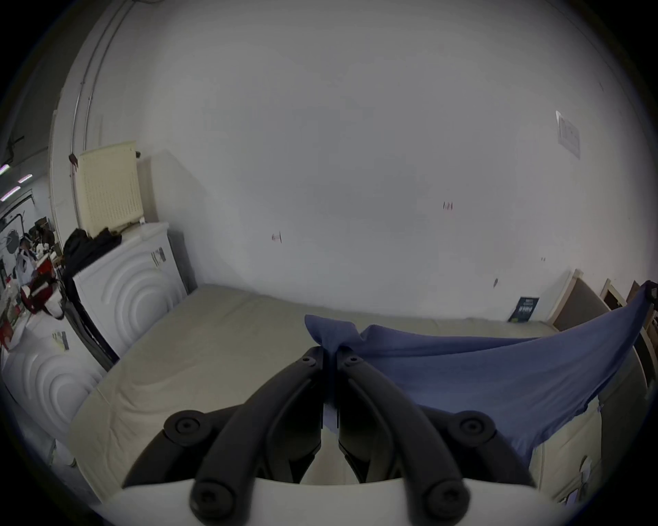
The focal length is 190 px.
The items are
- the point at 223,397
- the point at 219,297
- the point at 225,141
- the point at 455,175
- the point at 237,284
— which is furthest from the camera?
the point at 237,284

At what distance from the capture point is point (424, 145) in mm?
516

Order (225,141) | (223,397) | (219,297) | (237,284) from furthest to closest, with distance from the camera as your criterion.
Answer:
1. (237,284)
2. (219,297)
3. (225,141)
4. (223,397)

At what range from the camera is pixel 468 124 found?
43.6cm

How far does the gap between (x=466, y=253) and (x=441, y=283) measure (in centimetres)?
16.0

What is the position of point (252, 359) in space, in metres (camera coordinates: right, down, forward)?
(-0.244, 0.302, 0.538)

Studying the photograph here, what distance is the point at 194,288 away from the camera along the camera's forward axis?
1084 mm

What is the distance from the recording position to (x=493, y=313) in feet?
2.344

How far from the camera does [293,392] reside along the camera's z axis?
2.57 inches

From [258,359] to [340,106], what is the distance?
2.855 ft

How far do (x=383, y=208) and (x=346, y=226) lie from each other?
0.491 ft

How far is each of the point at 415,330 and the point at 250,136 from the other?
3.263 feet

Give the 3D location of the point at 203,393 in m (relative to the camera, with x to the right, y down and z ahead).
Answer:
(-0.360, 0.370, 0.398)

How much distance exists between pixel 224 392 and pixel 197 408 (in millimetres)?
97

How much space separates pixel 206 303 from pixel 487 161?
125.9cm

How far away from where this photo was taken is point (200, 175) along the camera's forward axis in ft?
2.384

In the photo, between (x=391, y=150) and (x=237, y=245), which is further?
(x=237, y=245)

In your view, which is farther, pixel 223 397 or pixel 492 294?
pixel 492 294

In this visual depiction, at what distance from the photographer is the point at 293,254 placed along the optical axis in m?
0.802

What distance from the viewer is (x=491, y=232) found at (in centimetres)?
57.3

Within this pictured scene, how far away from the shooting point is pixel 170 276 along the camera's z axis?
80.9 cm

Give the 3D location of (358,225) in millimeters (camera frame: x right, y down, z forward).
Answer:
(105, -138, 689)

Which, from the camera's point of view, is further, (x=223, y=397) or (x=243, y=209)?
(x=243, y=209)
